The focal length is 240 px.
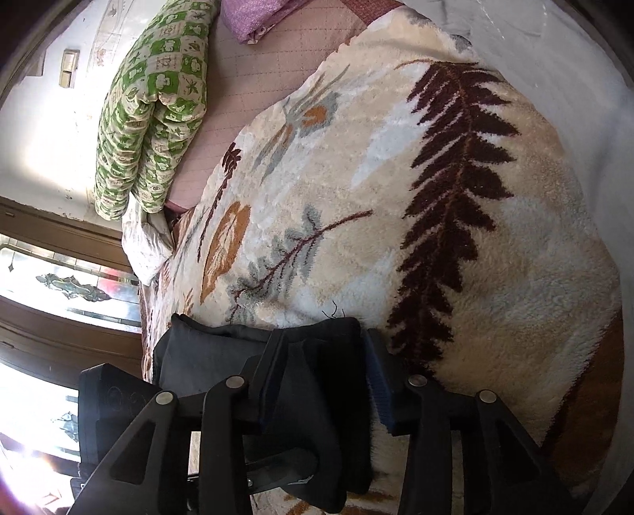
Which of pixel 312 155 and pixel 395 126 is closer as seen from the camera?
pixel 395 126

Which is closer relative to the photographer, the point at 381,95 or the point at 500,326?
the point at 500,326

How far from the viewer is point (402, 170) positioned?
125 mm

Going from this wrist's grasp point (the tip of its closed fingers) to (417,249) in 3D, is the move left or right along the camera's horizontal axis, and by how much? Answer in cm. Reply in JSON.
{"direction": "right", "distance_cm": 4.4}

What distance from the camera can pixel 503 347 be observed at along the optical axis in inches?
2.89

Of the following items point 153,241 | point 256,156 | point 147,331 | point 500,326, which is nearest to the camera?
point 500,326

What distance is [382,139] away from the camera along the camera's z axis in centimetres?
13.9

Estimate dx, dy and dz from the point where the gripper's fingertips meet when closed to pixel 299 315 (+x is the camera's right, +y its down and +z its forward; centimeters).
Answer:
(-1.7, -0.8, 3.2)

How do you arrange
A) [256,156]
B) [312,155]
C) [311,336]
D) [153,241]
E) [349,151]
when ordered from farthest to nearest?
1. [153,241]
2. [256,156]
3. [312,155]
4. [349,151]
5. [311,336]

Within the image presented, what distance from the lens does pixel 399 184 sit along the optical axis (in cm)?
12.5

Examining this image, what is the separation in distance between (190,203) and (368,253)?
2.042 ft

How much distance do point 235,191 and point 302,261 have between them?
0.231 m

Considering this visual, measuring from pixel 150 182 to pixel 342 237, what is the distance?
0.501 meters

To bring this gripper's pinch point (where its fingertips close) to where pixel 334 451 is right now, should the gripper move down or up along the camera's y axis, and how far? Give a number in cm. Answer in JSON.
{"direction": "down", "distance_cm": 5.0}

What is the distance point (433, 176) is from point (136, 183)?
2.001 feet

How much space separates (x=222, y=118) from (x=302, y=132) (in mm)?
229

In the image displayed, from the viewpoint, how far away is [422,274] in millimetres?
107

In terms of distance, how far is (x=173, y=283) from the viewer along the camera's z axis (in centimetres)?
55.9

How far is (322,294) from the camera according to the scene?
0.495 feet

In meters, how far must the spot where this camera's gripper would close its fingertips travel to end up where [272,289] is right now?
0.079

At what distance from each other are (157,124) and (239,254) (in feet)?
0.971

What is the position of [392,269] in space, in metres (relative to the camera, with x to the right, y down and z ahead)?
(0.035, -0.001, 0.120)

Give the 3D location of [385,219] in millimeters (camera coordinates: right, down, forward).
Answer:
(34, -29, 128)

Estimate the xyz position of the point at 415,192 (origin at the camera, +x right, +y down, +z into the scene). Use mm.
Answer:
(48, -42, 117)

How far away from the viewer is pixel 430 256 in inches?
4.17

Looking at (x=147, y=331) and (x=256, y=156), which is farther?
(x=147, y=331)

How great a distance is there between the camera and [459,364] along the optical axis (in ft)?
0.281
